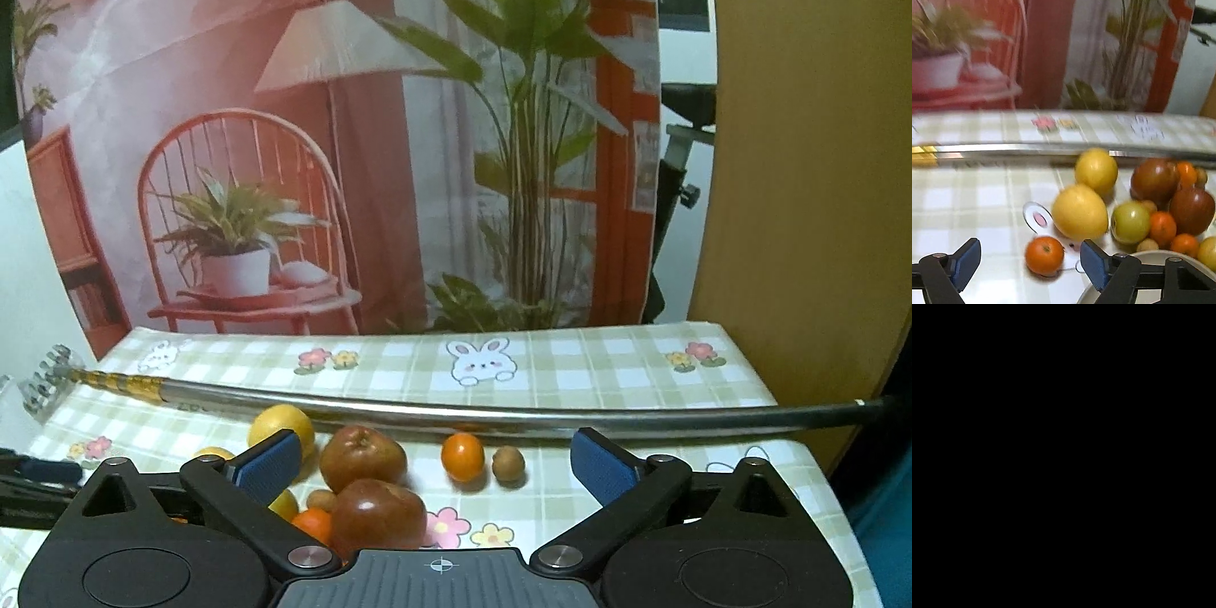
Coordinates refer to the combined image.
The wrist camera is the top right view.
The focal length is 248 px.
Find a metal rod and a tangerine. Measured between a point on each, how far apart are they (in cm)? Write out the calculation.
Metal rod: at (1020, 151), depth: about 32.8 cm
Tangerine: at (1044, 256), depth: about 21.8 cm
Offset in the image plane: about 11.2 cm
Depth offset = 32.8 - 21.8 = 11.0 cm
Total distance = sqrt(offset in the image plane^2 + depth offset^2) = sqrt(11.2^2 + 11.0^2) = 15.7 cm
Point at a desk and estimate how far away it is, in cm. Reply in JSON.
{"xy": [934, 199], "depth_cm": 28.8}
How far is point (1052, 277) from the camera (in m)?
0.233
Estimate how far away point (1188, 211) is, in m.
0.240
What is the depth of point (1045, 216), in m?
0.286
